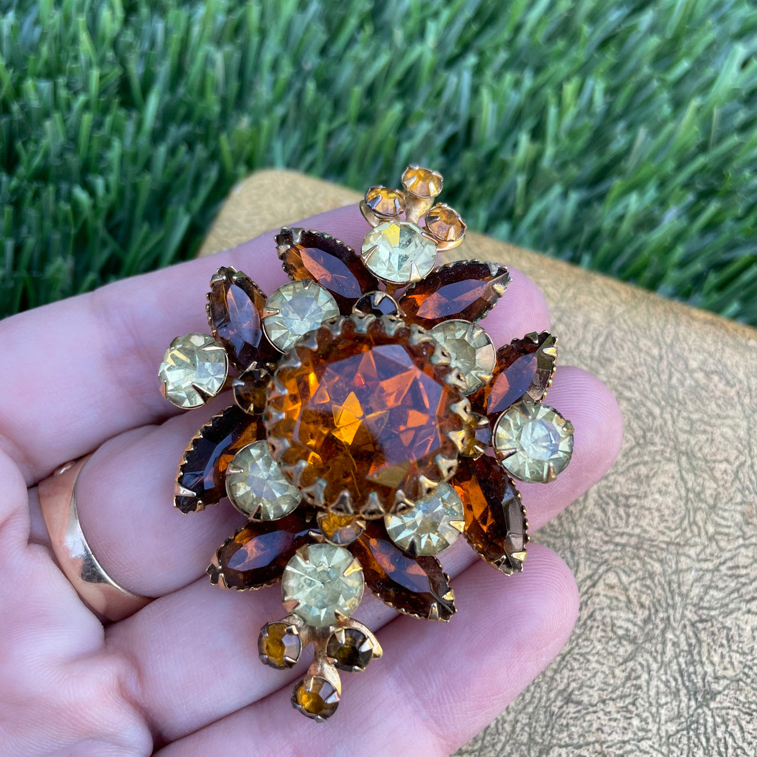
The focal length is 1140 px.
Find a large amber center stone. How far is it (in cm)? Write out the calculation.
Location: (365, 414)
Edge pixels: (307, 500), (421, 329)
Span in pixels = √((421 - 307)² + (500 - 329)²) = 206 px
Physical span ≈ 2.2 cm
Distance = focal length × physical span / span in pixels = 1140 × 2.2 / 206 = 12.2 cm
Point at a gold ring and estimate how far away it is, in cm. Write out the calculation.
Location: (80, 549)
Edge pixels: (48, 478), (115, 619)
Span in pixels = √((115 - 48)² + (619 - 478)²) = 156 px
Physical span ≈ 2.0 cm
Distance = focal length × physical span / span in pixels = 1140 × 2.0 / 156 = 14.6 cm
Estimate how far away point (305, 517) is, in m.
0.14
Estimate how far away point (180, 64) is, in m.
0.18
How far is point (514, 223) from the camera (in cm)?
18.2
